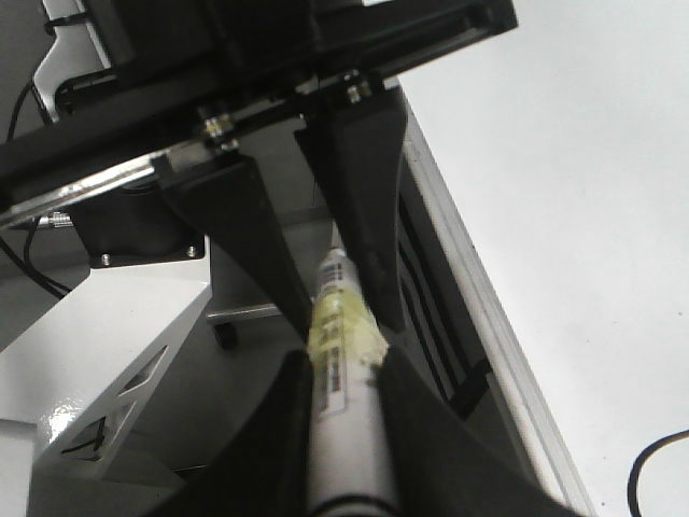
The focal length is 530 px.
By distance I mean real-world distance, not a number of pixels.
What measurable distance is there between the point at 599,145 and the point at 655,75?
0.182ft

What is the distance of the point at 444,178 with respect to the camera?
39.6 centimetres

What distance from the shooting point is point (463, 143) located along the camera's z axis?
1.311ft

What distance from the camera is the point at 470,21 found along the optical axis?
0.481 ft

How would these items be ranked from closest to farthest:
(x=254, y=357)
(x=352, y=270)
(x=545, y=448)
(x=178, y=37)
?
(x=178, y=37) < (x=352, y=270) < (x=545, y=448) < (x=254, y=357)

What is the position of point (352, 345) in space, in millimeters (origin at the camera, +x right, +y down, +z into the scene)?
(1, 21, 114)

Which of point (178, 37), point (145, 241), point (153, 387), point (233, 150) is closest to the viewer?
point (178, 37)

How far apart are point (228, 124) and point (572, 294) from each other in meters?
0.250

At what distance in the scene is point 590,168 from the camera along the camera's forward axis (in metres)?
0.335

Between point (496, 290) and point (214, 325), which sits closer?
point (496, 290)

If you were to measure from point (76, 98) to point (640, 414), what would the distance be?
385mm

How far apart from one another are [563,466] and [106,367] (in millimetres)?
360

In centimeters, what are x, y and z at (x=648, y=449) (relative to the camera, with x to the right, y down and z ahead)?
(14.7, 9.9, 26.1)

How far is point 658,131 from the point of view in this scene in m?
0.321

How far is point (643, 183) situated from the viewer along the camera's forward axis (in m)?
0.313

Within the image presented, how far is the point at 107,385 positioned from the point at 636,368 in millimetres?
393

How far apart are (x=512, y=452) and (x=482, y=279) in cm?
10.7

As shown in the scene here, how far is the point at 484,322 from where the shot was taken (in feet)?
1.081

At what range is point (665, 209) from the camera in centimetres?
30.1

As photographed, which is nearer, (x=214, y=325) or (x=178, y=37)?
(x=178, y=37)

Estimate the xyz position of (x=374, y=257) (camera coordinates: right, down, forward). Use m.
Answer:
(0.007, 0.003, 0.148)

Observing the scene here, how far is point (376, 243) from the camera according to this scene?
14.6 centimetres
